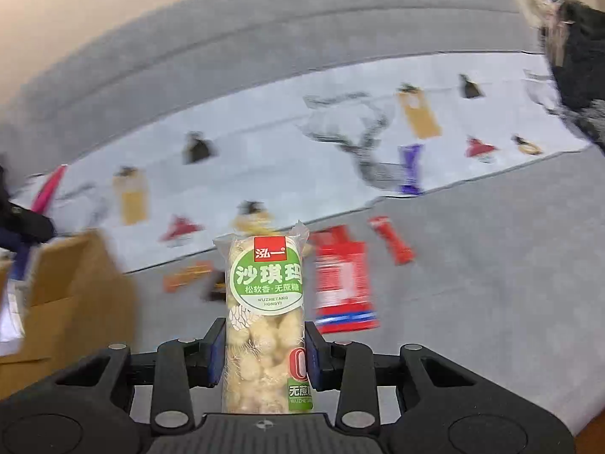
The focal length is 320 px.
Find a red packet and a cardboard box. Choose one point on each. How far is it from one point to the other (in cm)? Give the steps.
Red packet: pixel (344, 306), depth ~ 35.7 cm
Cardboard box: pixel (81, 302), depth ~ 31.1 cm
Offset across the image ~ 29.9 cm
Depth offset = 35.7 - 31.1 = 4.6 cm
Straight-line distance = sqrt(offset across the image**2 + depth offset**2) = sqrt(29.9**2 + 4.6**2) = 30.3 cm
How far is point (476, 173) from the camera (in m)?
0.480
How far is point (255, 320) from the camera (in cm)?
13.3
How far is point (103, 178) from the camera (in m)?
0.613
